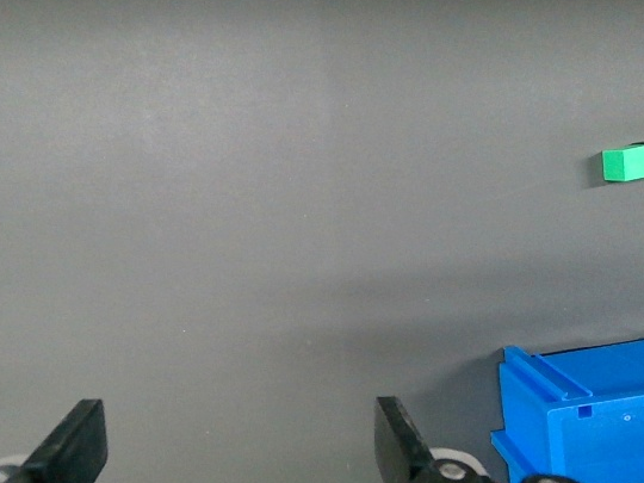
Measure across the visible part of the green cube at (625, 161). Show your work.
Real size ≈ 3.8 cm
Edges: (625, 146), (627, 181)
Apparent size = √((627 - 625)² + (181 - 146)²) = 35 px
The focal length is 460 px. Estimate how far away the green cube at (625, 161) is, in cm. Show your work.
Distance from the camera = focal length × real size / apparent size = 460 × 3.8 / 35 = 49.9 cm
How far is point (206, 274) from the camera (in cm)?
57.4
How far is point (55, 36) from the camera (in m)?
0.53
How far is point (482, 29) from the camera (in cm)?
51.4
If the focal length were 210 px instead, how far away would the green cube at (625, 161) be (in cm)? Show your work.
Distance from the camera = focal length × real size / apparent size = 210 × 3.8 / 35 = 22.8 cm
